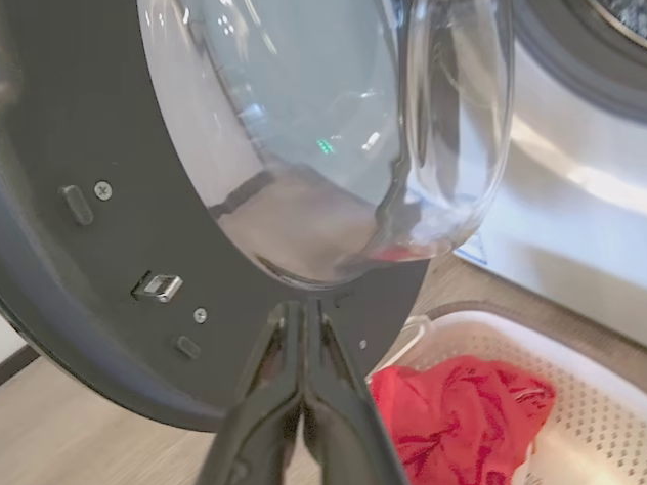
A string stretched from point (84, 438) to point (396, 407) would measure 594 mm.
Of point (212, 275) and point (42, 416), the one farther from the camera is point (42, 416).
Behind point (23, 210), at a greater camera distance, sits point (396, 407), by 362 mm.
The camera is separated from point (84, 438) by 829 mm.
